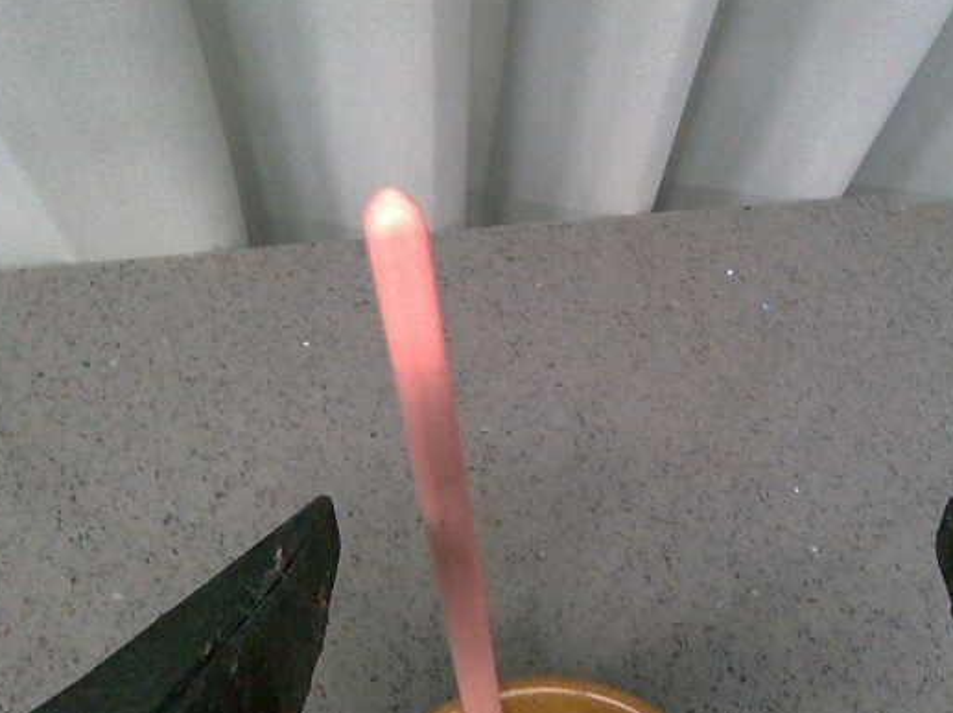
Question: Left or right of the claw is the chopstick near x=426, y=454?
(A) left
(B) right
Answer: A

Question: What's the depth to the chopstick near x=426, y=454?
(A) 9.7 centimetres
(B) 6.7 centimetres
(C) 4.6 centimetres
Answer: A

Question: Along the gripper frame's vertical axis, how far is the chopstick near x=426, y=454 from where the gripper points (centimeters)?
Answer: 1.0 centimetres up

